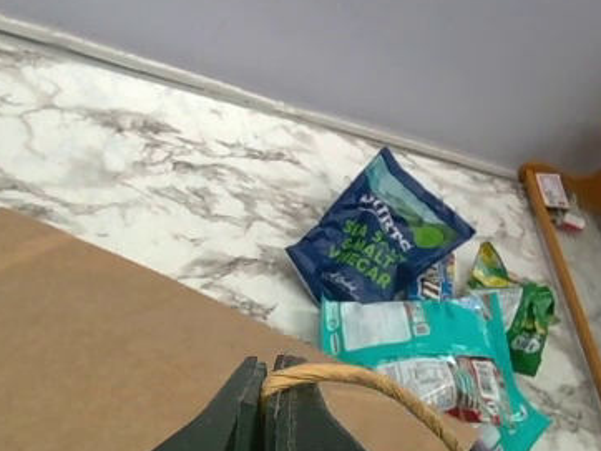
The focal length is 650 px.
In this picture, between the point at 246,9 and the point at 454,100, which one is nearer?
the point at 246,9

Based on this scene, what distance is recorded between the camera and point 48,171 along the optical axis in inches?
22.70

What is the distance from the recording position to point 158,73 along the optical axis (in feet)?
2.446

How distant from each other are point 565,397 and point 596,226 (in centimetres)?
37.5

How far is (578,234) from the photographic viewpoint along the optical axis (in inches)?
37.36

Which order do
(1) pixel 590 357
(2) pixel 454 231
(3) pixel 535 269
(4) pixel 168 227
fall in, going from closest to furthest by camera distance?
1. (4) pixel 168 227
2. (2) pixel 454 231
3. (1) pixel 590 357
4. (3) pixel 535 269

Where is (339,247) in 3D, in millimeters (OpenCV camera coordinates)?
(38, 23, 642)

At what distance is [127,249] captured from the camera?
561 millimetres

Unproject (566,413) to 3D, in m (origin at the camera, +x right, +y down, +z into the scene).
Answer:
(0.289, 0.204, 0.686)

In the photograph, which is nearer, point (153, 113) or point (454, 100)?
point (153, 113)

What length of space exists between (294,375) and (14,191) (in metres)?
0.487

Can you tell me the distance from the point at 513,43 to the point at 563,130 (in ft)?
0.635

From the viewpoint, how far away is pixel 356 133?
2.812 ft

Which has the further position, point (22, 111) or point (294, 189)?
point (294, 189)

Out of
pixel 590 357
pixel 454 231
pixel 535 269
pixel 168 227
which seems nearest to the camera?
pixel 168 227

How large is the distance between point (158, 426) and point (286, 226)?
0.462m

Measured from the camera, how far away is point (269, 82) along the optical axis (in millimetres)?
808

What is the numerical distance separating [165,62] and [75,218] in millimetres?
274

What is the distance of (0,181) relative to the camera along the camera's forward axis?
1.791 ft

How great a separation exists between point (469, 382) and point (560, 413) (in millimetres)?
223

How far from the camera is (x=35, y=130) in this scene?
0.603m

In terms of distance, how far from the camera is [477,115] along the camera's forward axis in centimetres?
90.5

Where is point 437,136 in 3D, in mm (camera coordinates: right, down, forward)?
(191, -122, 923)
